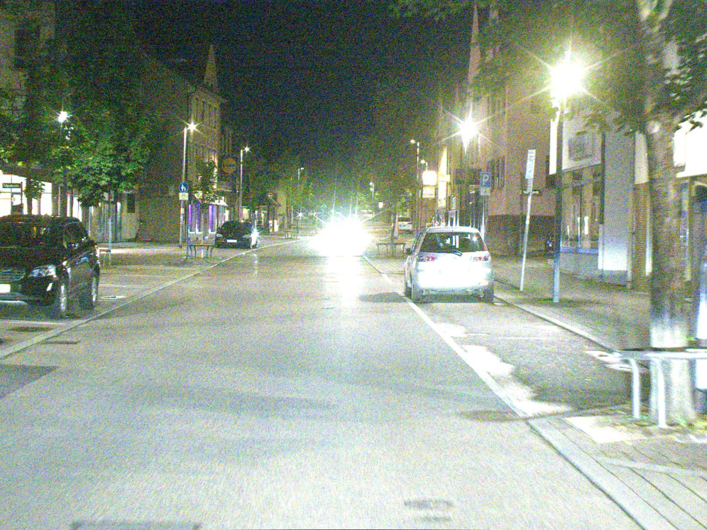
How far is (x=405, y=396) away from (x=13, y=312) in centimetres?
1271

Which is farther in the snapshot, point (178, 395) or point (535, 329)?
point (535, 329)

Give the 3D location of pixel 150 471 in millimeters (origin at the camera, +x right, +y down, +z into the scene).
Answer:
(-1319, 1331, 9837)

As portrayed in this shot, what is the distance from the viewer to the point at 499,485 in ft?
31.2

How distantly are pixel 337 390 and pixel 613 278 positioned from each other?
2511 cm

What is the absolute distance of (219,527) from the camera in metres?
8.00

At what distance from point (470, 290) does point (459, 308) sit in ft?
8.74

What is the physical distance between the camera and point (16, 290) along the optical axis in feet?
77.8

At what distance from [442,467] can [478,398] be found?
4.28 meters

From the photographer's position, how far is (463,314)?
86.2ft

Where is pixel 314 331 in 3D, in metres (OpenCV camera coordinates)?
(-0.58, 0.99, 22.57)

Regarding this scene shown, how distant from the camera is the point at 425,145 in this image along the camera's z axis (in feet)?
213

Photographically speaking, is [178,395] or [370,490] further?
[178,395]

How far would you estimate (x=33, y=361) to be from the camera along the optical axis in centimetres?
1772

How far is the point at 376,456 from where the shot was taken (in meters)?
10.6

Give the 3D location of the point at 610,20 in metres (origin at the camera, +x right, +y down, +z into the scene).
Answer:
(2.20, -2.08, 12.94)

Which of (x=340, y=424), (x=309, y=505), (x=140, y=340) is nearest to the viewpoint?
(x=309, y=505)

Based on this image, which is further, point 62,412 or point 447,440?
point 62,412

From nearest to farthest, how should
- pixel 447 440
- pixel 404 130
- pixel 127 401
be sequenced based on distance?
1. pixel 447 440
2. pixel 127 401
3. pixel 404 130

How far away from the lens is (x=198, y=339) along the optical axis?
21.0 meters

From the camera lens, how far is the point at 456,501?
8893 millimetres

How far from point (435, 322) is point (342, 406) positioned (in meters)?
10.9

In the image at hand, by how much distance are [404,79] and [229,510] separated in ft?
186
